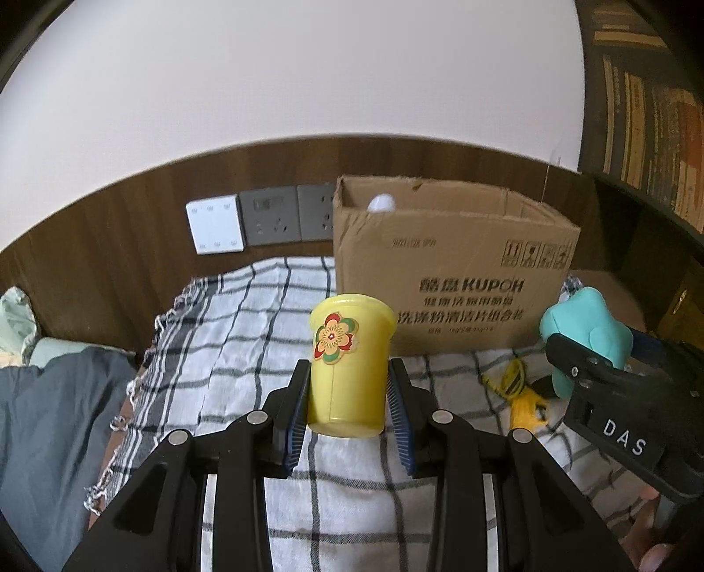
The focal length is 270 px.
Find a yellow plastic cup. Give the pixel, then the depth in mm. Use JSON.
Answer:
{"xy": [350, 365], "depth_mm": 101}

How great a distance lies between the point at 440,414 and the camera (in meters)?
0.075

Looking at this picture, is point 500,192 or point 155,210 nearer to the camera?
point 500,192

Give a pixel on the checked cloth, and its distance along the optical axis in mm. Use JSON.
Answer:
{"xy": [247, 330], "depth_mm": 295}

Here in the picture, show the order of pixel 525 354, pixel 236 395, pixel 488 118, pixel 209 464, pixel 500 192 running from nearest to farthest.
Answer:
pixel 209 464
pixel 236 395
pixel 525 354
pixel 500 192
pixel 488 118

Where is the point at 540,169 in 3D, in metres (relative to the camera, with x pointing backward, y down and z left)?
(-0.330, -0.215, -0.319)

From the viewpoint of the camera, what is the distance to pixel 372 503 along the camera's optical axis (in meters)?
0.155

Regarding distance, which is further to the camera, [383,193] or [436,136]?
[436,136]

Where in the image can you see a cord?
(524, 396)

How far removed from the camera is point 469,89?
0.297 meters

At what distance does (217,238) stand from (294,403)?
367 millimetres

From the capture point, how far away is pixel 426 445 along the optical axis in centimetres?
6.8

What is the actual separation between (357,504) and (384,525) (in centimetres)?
2.6

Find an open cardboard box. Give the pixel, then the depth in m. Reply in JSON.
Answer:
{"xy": [453, 273], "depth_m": 0.208}

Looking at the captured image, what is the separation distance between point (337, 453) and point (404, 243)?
0.170 meters

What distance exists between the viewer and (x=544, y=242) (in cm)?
18.7

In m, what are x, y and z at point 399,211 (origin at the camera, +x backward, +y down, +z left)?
(-0.181, -0.061, -0.036)

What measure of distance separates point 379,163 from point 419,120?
104mm

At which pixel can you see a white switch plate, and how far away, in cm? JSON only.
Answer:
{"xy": [214, 225], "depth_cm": 36.1}

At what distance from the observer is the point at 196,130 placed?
314mm

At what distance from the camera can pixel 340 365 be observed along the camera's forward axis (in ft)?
0.330

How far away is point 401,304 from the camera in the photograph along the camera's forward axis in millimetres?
226
